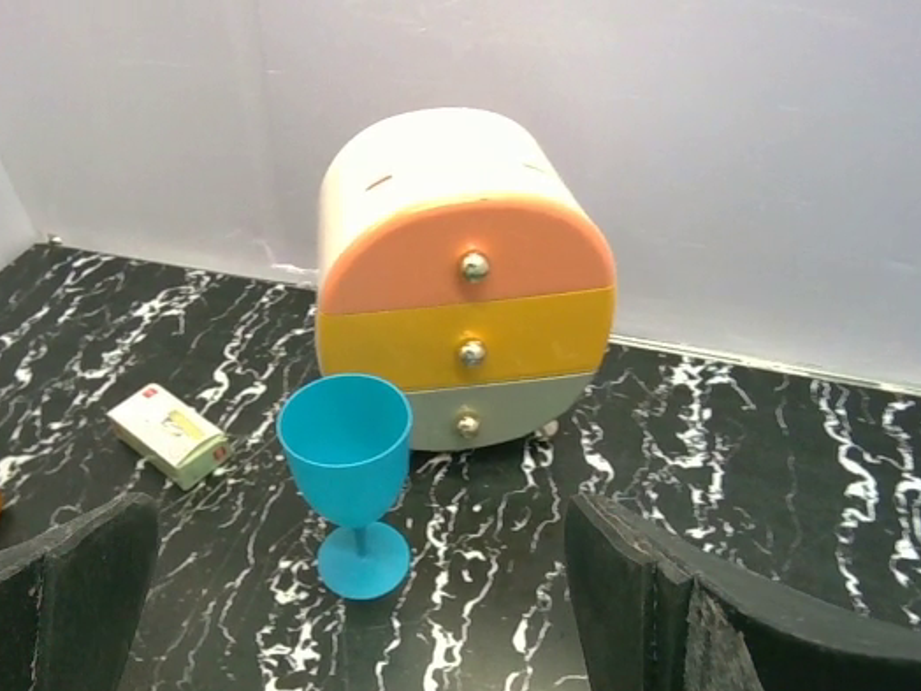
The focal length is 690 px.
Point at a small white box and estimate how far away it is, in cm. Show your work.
Location: (155, 422)
Opposite edges: (149, 459), (189, 408)
Apparent size = √((189 - 149)² + (459 - 408)²) = 65 px
Actual size ≈ 5.8 cm
Distance from the camera = focal length · actual size / apparent size = 690 · 5.8 / 65 = 61.6 cm
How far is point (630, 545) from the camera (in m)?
0.112
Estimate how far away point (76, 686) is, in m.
0.108
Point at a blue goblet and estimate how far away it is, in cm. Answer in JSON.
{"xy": [347, 422], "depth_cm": 48.5}
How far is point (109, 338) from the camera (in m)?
0.783
